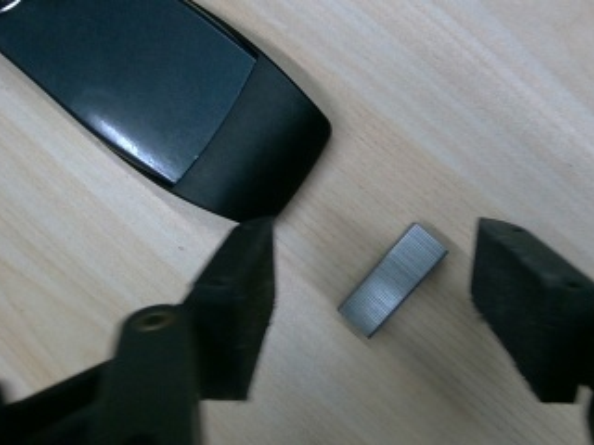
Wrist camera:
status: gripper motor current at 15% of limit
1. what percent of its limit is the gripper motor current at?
the gripper motor current is at 15% of its limit.
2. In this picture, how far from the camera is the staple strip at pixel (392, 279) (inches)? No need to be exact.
5 inches.
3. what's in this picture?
a small silver strip of staples lies between two dark gripper fingers, with a glossy black object with a rounded end near the top left.
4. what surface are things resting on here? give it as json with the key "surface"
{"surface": "light wood-grain tabletop"}
